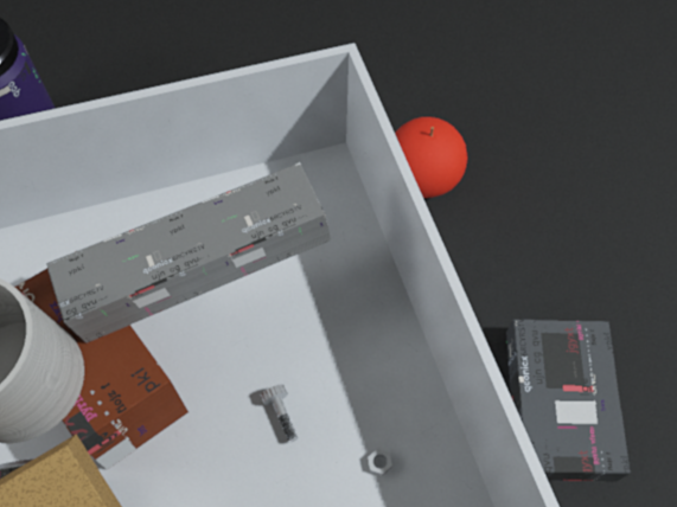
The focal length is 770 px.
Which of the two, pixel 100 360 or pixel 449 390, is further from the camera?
pixel 449 390

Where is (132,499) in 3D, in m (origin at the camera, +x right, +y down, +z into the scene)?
(-0.144, 0.173, 0.550)

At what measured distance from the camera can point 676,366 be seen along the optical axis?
1.971 ft

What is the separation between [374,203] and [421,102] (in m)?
0.130

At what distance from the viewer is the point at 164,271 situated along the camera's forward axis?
50.0 cm

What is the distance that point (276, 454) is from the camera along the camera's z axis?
22.23 inches

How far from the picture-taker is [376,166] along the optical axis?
2.000ft

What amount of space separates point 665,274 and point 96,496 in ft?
1.568

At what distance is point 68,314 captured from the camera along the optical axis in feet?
1.613

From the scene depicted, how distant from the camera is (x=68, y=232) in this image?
650 mm

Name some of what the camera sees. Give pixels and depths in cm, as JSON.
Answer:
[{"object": "box", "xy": [187, 252], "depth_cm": 50.5}, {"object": "bolt", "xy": [281, 411], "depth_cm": 56.6}]

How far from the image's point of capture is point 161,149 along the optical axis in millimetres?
627

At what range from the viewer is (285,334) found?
1.998 feet

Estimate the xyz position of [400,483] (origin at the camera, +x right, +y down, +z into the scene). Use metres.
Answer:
(0.045, 0.168, 0.555)

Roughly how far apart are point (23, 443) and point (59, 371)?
0.420 ft

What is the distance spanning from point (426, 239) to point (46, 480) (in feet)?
0.898
